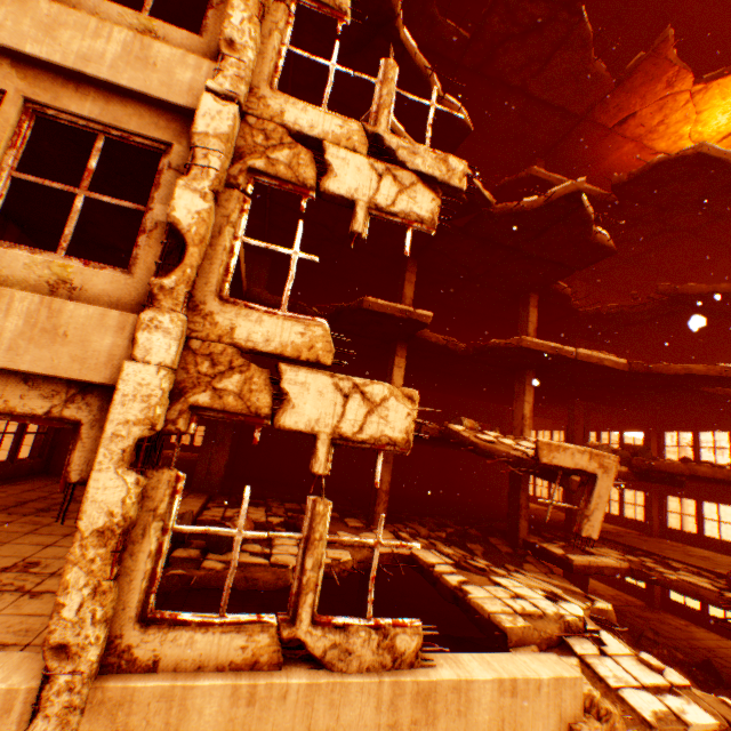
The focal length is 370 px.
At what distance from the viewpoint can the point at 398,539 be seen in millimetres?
9445

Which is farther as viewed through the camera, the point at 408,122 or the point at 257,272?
the point at 257,272

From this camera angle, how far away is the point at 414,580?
15.3 meters

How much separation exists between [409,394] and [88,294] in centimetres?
339

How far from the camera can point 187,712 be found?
302 cm

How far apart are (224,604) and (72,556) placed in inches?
52.5

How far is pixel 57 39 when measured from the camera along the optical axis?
3.63 metres

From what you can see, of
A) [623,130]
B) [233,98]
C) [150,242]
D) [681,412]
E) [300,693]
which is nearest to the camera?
[300,693]

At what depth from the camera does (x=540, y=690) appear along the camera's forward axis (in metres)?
3.89

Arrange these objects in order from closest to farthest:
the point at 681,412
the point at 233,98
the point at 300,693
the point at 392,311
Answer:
the point at 300,693 < the point at 233,98 < the point at 392,311 < the point at 681,412

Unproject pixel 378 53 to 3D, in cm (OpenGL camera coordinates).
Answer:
(31, 736, -861)

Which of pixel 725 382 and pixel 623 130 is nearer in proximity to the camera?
pixel 725 382

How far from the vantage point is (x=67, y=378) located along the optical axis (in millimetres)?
3189

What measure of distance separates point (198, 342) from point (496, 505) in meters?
20.5

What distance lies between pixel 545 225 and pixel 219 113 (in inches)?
354

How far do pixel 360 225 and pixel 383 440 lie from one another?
2545mm

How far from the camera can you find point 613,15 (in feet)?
41.2

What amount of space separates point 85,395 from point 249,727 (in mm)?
3218

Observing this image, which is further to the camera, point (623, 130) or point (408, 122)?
point (623, 130)

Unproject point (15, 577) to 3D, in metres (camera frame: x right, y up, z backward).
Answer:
(-4.33, -2.62, -4.52)

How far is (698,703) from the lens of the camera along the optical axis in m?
4.97

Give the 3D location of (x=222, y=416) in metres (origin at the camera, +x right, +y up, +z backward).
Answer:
(-1.44, -0.51, -3.66)

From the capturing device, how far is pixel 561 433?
193 ft
